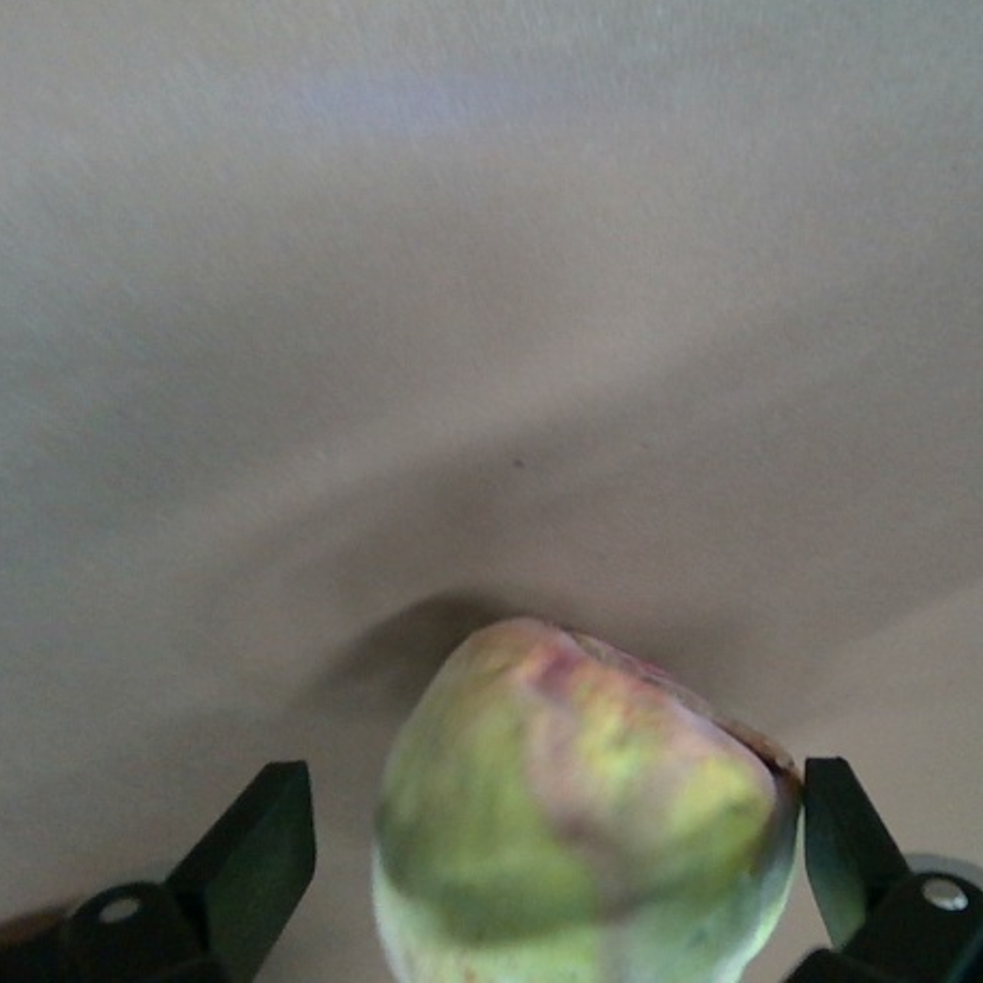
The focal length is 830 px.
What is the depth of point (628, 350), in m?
0.158
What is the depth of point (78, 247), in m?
0.132
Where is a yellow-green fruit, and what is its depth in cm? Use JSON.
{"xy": [585, 827], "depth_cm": 12.9}
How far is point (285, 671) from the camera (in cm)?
16.8
